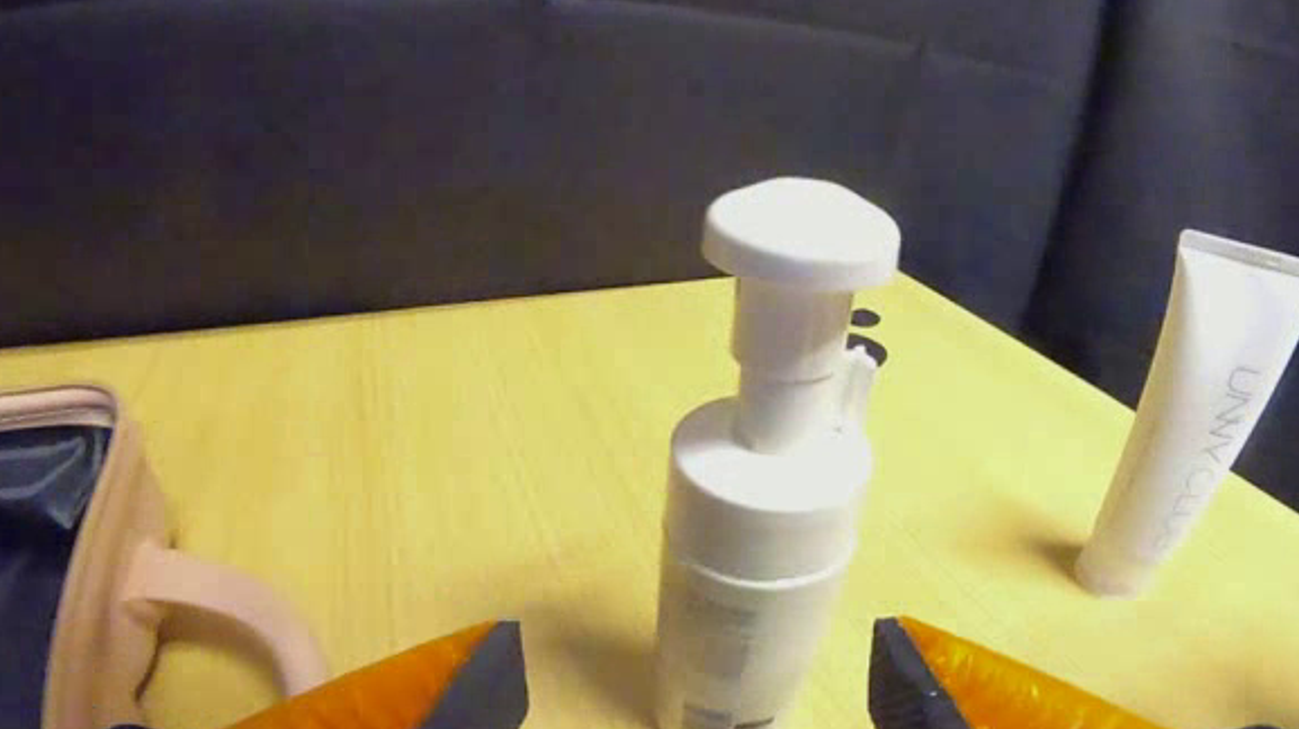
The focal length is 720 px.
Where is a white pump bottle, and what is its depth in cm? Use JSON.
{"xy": [768, 487], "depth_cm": 12.6}
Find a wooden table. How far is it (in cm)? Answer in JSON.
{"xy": [433, 428], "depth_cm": 34.0}
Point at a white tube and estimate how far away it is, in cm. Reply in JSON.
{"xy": [1201, 410], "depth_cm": 20.4}
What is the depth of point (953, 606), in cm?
25.1
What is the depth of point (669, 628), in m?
0.157
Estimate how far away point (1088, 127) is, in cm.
63.1
